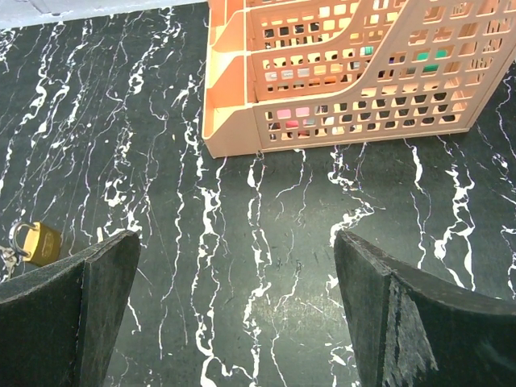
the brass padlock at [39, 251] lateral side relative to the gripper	left
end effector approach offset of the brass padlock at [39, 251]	13 centimeters
